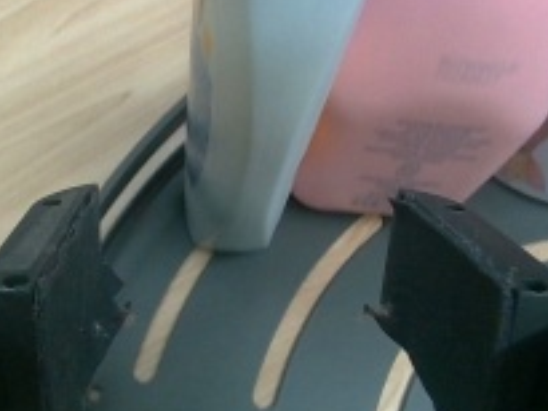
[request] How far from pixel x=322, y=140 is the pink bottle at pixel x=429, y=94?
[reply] 4 cm
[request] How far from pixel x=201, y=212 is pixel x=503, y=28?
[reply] 10 cm
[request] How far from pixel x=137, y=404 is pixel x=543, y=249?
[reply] 16 cm
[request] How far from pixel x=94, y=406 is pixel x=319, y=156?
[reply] 11 cm
